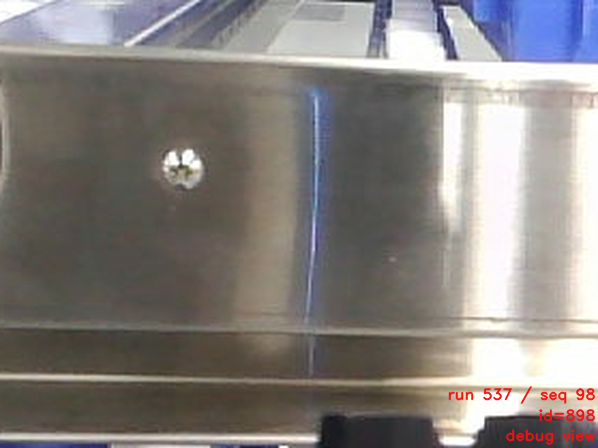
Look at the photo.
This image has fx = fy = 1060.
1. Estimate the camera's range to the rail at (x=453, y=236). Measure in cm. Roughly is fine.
I'd estimate 25 cm.
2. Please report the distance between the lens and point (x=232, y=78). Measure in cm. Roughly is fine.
That's 24 cm.
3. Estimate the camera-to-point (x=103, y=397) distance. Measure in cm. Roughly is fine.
Approximately 28 cm.
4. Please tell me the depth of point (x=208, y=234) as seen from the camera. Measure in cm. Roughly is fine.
Close to 26 cm.
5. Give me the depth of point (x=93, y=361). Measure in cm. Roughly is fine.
The depth is 27 cm.
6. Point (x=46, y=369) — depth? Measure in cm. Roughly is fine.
It's roughly 28 cm from the lens.
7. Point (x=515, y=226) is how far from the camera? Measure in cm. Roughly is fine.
25 cm.
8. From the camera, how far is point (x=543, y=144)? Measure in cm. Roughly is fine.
24 cm.
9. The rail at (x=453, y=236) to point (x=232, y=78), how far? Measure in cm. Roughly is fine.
Roughly 6 cm in a straight line.
